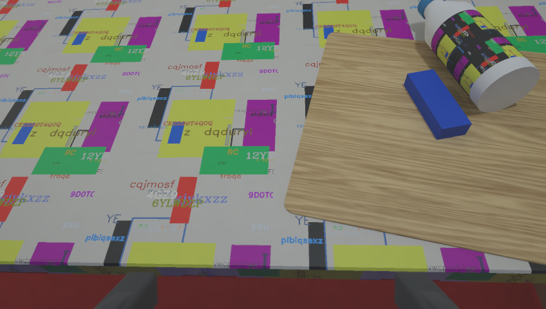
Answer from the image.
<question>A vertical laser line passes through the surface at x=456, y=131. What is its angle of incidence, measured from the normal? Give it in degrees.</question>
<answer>90</answer>
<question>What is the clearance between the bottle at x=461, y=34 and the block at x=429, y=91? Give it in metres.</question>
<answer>0.015</answer>
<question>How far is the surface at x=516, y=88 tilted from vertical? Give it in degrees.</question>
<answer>0</answer>
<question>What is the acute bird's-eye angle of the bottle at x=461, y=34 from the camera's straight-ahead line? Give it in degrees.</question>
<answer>8</answer>
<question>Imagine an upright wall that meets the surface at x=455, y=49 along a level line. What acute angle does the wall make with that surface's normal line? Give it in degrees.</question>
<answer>67</answer>
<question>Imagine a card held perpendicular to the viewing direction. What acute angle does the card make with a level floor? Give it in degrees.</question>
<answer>36</answer>
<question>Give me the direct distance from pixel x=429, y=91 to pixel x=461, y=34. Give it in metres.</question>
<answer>0.067</answer>
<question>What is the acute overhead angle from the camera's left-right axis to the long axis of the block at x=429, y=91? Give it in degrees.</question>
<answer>79</answer>
